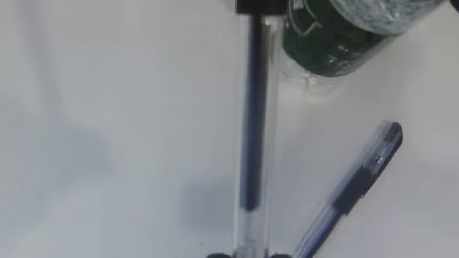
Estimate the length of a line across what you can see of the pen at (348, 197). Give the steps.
Actual size ≈ 1.4 cm
Edge pixels: (337, 189), (356, 202)
Size in the image = √((356 − 337)² + (202 − 189)²) = 23 px
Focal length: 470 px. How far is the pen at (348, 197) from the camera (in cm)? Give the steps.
Depth = focal length × actual size ÷ size in the image = 470 × 1.4 ÷ 23 = 28.6 cm
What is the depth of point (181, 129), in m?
0.265
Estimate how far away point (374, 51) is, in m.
0.232
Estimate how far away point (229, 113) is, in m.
0.273
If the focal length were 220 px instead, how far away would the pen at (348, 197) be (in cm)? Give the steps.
Depth = focal length × actual size ÷ size in the image = 220 × 1.4 ÷ 23 = 13.4 cm
